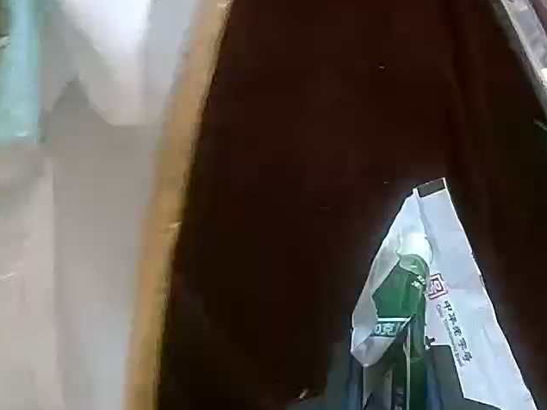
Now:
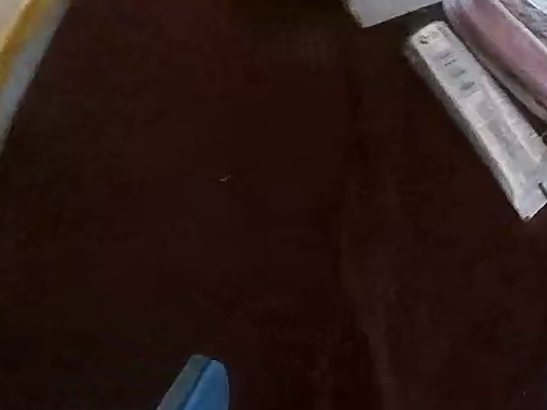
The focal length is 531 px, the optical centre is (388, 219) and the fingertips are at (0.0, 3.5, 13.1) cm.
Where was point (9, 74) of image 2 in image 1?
out of view
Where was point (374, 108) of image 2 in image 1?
[473, 41]
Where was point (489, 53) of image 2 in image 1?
[542, 20]
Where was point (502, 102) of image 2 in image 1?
out of view
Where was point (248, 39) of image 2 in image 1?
out of view
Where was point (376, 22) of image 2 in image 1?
out of view
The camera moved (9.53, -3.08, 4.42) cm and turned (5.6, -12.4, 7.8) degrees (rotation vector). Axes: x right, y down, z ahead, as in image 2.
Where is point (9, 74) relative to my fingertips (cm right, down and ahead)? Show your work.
In image 1: out of view, so can't triangulate
Depth ≈ 13.8 cm
Right of the camera ≈ -12.6 cm
Down from the camera ≈ -4.8 cm
From the fingertips = (right, down, depth) - fingertips = (-12.6, -4.8, 13.8) - (0.0, 3.5, 13.1) = (-12.6, -8.3, 0.7) cm
Would the fingertips close on that exact spot? no
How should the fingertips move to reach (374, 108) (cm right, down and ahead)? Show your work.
In image 1: (473, 41)
Lens distortion: small
Corrected for the turn = (473, 41) rotated by (-5.6, 12.4, -7.8) degrees = (570, 71)
Parallax in x = 570 - 374 = 196 px
Pixels from centre = 570 - 388 = 182 px
Depth = (focal length × move right - pixels from centre × move ahead) / parallax = (531 × 9.53 - 182 × 4.42) / 196 = (5060.43 - 804.44) / 196 = 4255.99 / 196 = 21.7 cm
Right of the camera = (x - centre x) × depth / focal length = (374 - 388) × 21.7 / 531 = -0.6 cm
Down from the camera = (y - centre y) × depth / focal length = (108 - 219) × 21.7 / 531 = -4.5 cm
From the fingertips = (right, down, depth) - fingertips = (-0.6, -4.5, 21.7) - (0.0, 3.5, 13.1) = (-0.6, -8.0, 8.6) cm
Would the fingertips close on that exact spot? no
